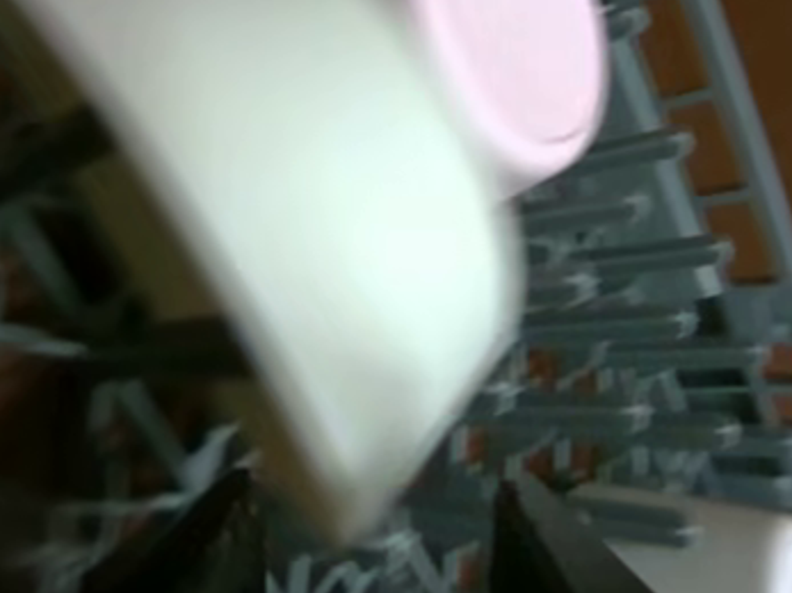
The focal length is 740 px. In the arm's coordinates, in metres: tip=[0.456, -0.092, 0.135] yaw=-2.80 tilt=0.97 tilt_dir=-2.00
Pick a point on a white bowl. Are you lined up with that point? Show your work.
White bowl: pixel (126, 1)
Going straight down, the gripper lands at: (12, 450)
Offset right in the image ≈ -0.023 m, after correcting for the viewing angle (in raw pixels, the point is right of the landing spot)
Offset up in the image ≈ 0.076 m
Image right, in the arm's axes = (cos(yaw), sin(yaw)) = (cos(-2.80), sin(-2.80)) = (-0.942, -0.335)
Image up, in the arm's axes = (-sin(yaw), cos(yaw)) = (0.335, -0.942)
Move = offset right · image right + offset up · image up = -0.023 · (-0.942, -0.335) + 0.076 · (0.335, -0.942) = (0.047, -0.064) m
Goal = tip + move = (0.456, -0.092) + (0.047, -0.064) = (0.503, -0.156) m
Length of the move = √(0.047² + (-0.064)²) = 0.079 m
Lined up (within 0.02 m)? 0.079 ≥ 0.02, so no
